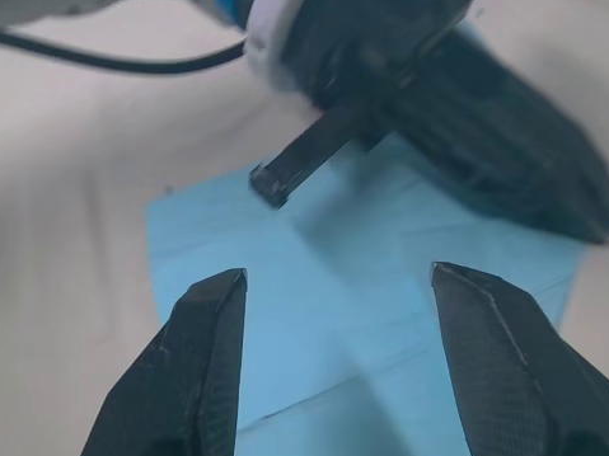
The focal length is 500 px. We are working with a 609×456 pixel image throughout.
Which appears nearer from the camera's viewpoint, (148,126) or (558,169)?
(558,169)

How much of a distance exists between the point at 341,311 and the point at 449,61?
7.9 centimetres

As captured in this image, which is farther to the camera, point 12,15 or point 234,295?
point 12,15

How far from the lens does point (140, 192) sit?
0.213 m

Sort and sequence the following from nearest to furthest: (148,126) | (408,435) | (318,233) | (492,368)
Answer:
(492,368)
(408,435)
(318,233)
(148,126)

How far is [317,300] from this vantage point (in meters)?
0.154

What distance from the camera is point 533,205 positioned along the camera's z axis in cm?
13.6

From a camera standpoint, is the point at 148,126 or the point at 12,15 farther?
the point at 148,126

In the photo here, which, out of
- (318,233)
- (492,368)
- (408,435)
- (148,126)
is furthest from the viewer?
(148,126)

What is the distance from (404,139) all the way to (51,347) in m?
0.144

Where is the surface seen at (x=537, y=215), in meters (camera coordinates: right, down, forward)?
(0.065, -0.004, 0.139)

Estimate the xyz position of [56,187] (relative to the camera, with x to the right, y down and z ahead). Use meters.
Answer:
(-0.118, -0.019, 0.235)

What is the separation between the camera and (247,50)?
148 mm

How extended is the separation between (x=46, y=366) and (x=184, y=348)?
135 mm

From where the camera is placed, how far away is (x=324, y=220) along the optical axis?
6.72 inches

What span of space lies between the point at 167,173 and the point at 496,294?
6.58 inches

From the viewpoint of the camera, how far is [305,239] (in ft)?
0.554

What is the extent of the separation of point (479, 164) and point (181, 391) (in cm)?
10.4

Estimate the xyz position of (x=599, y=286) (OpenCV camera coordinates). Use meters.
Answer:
(0.079, 0.016, 0.133)

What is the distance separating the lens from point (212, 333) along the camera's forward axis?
0.070 meters

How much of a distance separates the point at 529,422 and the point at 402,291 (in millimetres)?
86

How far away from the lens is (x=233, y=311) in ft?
0.271

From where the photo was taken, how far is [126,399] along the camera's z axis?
6.2 centimetres
